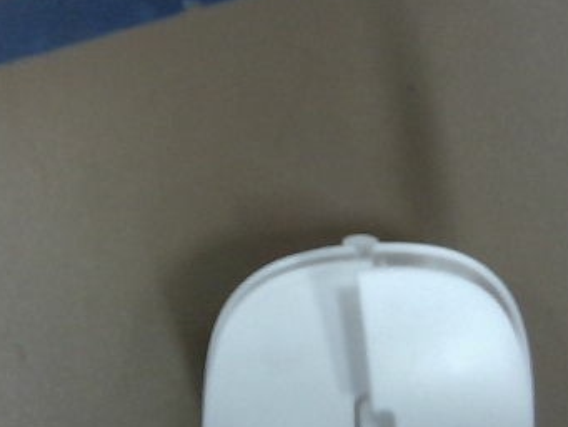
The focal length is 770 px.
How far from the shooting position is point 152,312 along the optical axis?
14.1 centimetres

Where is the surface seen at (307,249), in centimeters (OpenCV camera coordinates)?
(0.4, 0.6, 13.9)

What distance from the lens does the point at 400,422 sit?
126mm

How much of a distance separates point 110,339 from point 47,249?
0.80 inches

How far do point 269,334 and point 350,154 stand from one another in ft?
0.112

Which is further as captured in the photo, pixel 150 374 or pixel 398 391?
pixel 150 374

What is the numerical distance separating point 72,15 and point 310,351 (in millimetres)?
65

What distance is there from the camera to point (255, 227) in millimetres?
137

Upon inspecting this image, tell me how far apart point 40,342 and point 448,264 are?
0.075 m

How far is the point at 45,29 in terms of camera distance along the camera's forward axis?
0.409 ft

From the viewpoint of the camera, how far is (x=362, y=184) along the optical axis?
0.443 feet

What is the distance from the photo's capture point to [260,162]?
5.24 inches

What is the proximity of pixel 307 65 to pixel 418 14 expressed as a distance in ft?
0.066

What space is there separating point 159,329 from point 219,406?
2.3 cm

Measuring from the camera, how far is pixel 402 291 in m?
0.123

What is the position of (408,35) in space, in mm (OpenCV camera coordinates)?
(21, -29, 127)

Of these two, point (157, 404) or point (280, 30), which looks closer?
point (280, 30)

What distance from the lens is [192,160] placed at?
132 millimetres

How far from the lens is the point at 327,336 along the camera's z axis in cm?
12.3

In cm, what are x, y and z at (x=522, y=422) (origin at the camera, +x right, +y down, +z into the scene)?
(4.0, 3.5, 12.8)
